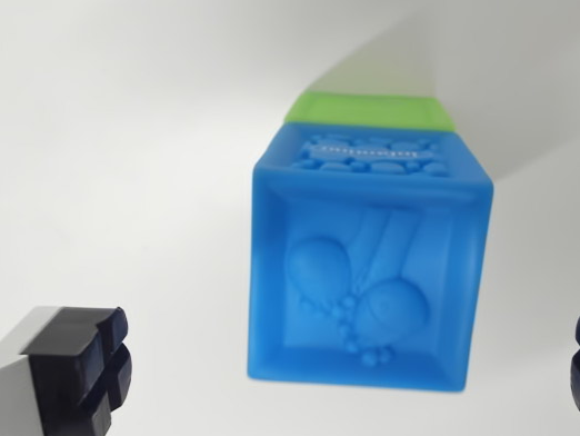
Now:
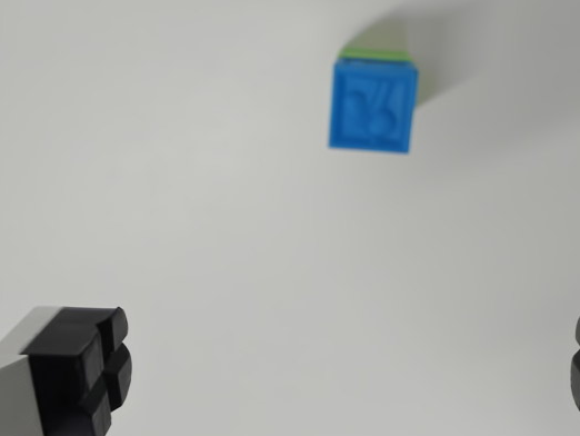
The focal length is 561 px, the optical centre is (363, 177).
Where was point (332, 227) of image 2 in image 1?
[296, 416]
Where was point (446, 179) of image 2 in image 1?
[509, 332]
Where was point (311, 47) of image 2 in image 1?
[243, 88]
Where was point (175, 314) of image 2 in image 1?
out of view
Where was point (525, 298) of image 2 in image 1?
out of view
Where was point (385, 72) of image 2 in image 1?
[399, 187]
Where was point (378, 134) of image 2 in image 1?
[382, 343]
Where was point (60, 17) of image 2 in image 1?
out of view
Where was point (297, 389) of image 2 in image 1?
out of view
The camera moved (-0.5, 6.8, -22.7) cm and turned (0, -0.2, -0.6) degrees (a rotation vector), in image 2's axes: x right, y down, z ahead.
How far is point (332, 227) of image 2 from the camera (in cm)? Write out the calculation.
Same point in image 1: (296, 416)
Lens distortion: small
Without the rotation = (296, 416) rotated by (0, 0.2, 0.6) degrees = (295, 415)
Disparity in y = 415 - 227 = 188 px
Pixels from centre = 415 - 177 = 238 px
Depth = (focal length · move down - pixels from centre · move ahead) / disparity = (561 · 6.8 - 238 · (-22.7)) / 188 = (3814.8 - (-5402.6)) / 188 = 9217.4 / 188 = 49.0 cm
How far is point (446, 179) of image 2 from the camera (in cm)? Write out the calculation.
Same point in image 1: (509, 332)
Lens distortion: small
Without the rotation = (509, 332) rotated by (0, 0.2, 0.6) degrees = (509, 334)
Disparity in y = 334 - 179 = 155 px
Pixels from centre = 334 - 177 = 157 px
Depth = (focal length · move down - pixels from centre · move ahead) / disparity = (561 · 6.8 - 157 · (-22.7)) / 155 = (3814.8 - (-3563.9)) / 155 = 7378.7 / 155 = 47.6 cm
